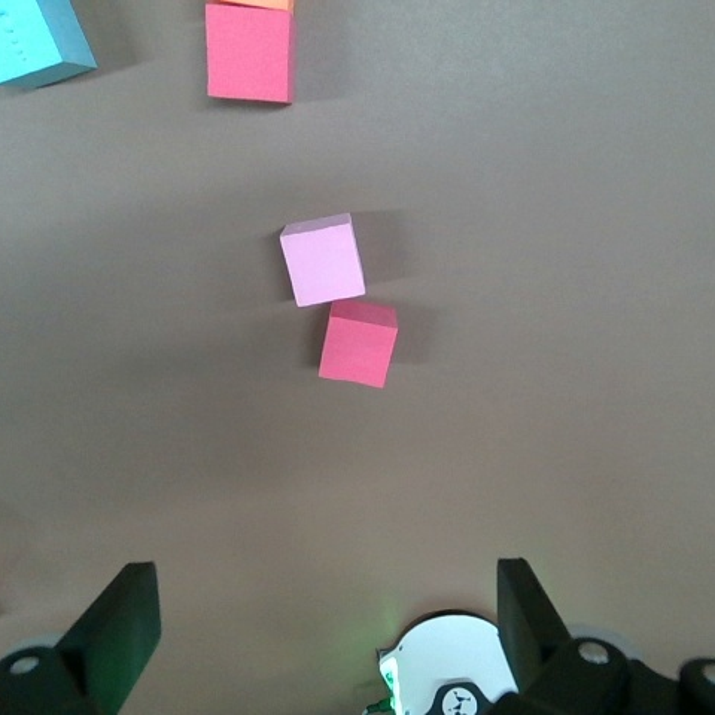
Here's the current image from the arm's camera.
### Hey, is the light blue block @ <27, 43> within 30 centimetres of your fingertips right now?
no

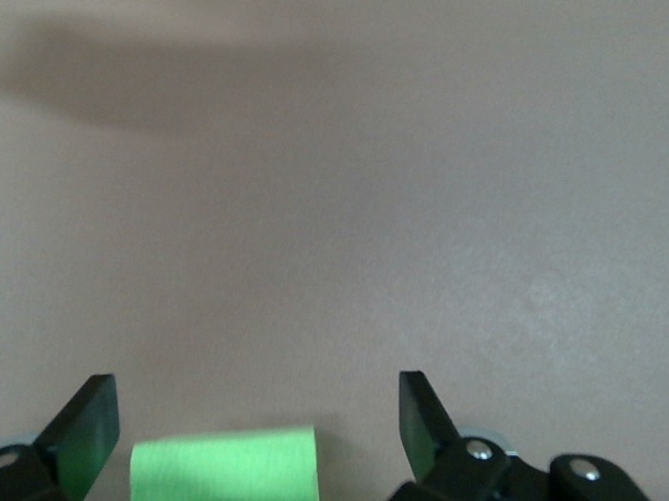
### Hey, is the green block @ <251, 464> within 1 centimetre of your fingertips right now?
no

